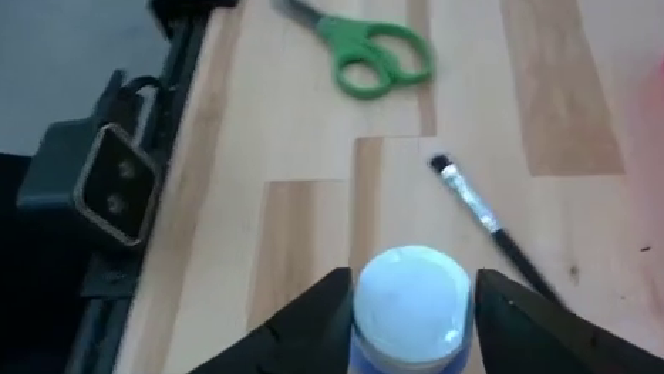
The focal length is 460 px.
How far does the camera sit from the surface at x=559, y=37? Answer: About 26 centimeters from the camera.
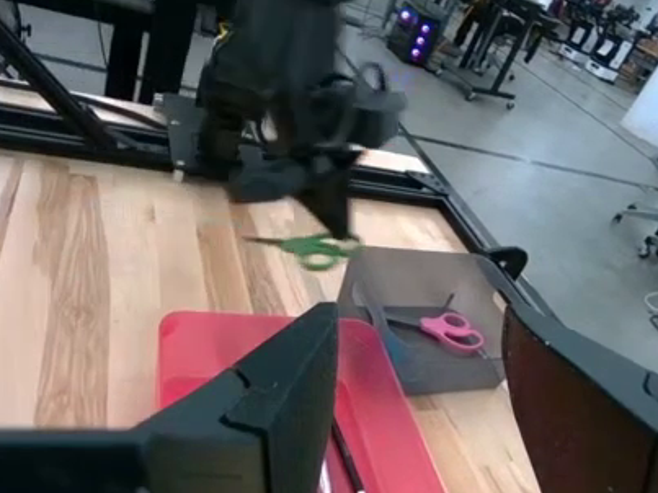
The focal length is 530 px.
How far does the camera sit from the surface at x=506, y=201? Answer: About 336 centimeters from the camera.
